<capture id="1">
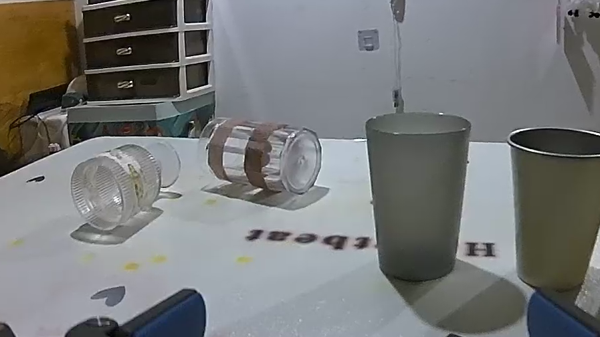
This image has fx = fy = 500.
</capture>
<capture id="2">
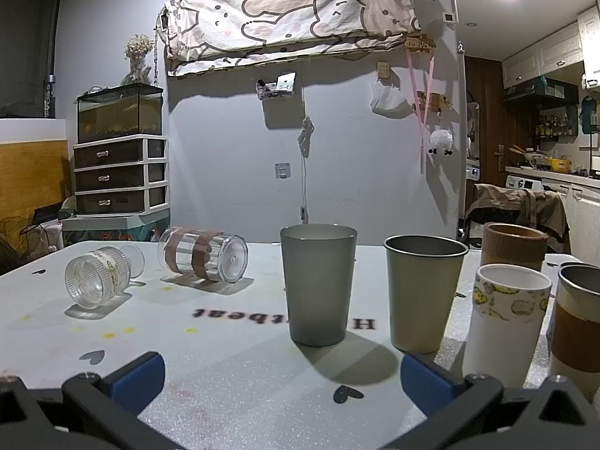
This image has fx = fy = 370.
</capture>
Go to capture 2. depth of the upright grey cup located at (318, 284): 34.5 cm
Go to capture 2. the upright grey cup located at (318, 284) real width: 6.6 cm
